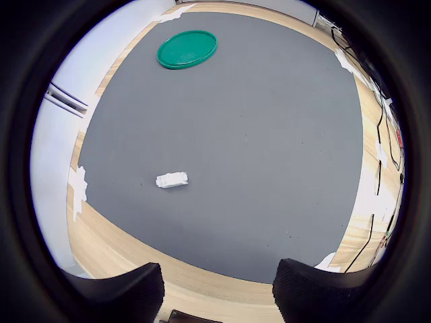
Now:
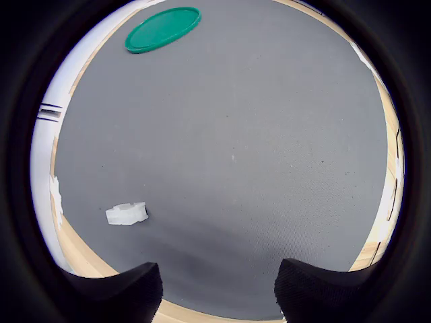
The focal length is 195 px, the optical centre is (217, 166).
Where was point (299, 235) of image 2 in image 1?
[292, 192]
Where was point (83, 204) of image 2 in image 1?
[119, 184]
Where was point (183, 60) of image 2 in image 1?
[209, 79]
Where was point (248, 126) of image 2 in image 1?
[254, 122]
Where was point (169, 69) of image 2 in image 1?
[200, 85]
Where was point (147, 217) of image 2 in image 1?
[186, 182]
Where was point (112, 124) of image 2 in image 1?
[157, 120]
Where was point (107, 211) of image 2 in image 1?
[159, 177]
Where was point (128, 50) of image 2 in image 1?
[162, 65]
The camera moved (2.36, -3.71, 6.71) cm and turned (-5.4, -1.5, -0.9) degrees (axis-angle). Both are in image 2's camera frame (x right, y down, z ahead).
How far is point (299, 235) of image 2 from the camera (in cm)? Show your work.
In image 1: (292, 192)
Lens distortion: too large to triangulate
Depth: about 10.9 cm
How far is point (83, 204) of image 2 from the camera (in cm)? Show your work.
In image 1: (119, 184)
Lens distortion: too large to triangulate
Depth: about 13.3 cm
